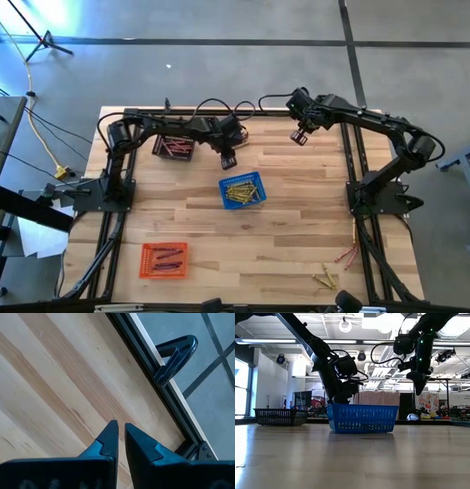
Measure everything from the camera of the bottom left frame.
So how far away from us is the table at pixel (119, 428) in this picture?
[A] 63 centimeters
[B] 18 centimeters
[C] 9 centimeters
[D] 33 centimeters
[C] 9 centimeters
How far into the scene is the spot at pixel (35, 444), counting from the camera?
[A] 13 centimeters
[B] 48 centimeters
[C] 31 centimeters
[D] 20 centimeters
[D] 20 centimeters
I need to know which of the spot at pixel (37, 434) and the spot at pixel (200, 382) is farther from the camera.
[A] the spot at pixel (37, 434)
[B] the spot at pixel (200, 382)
[B] the spot at pixel (200, 382)
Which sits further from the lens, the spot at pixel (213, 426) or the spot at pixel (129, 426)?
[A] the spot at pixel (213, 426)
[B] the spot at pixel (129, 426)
[A] the spot at pixel (213, 426)
